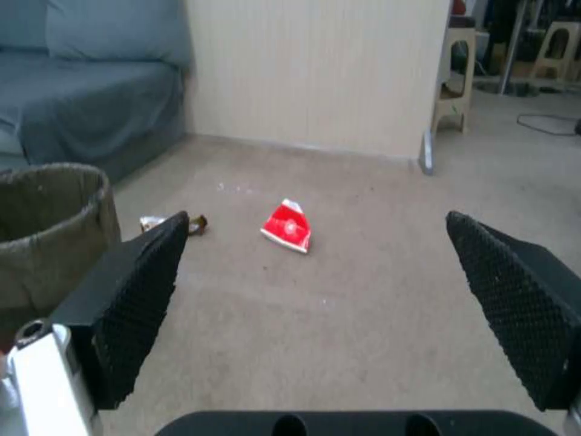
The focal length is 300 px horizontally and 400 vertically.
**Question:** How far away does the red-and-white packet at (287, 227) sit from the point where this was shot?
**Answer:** The distance between the lens and the red-and-white packet at (287, 227) is 35.1 in.

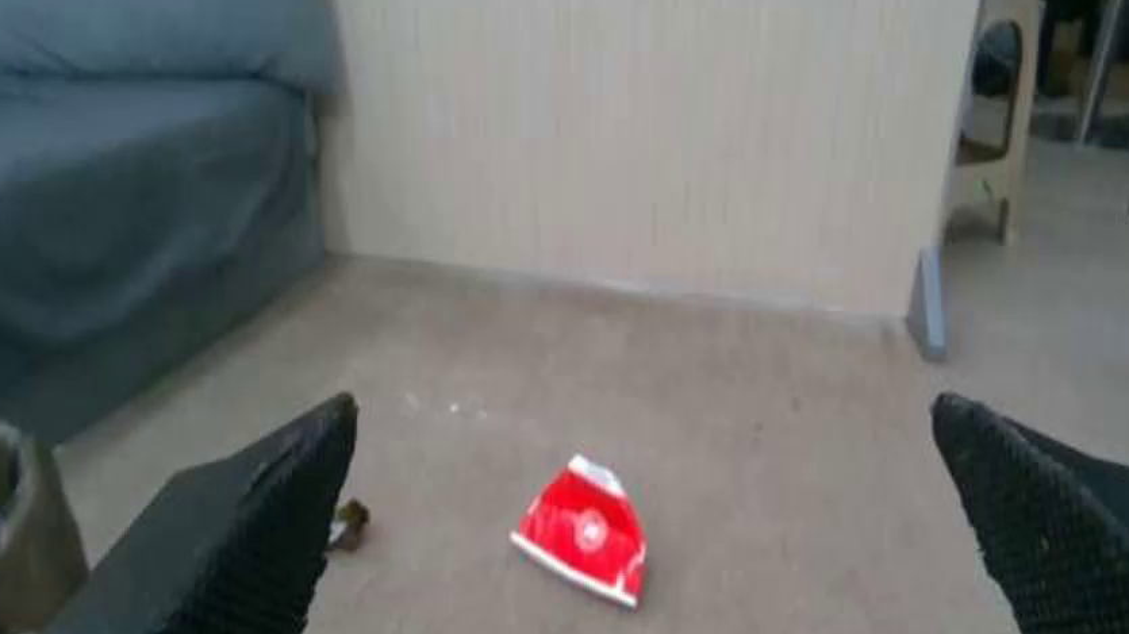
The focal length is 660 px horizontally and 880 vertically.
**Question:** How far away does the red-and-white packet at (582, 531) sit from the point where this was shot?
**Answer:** The distance between the lens and the red-and-white packet at (582, 531) is 29.6 in.

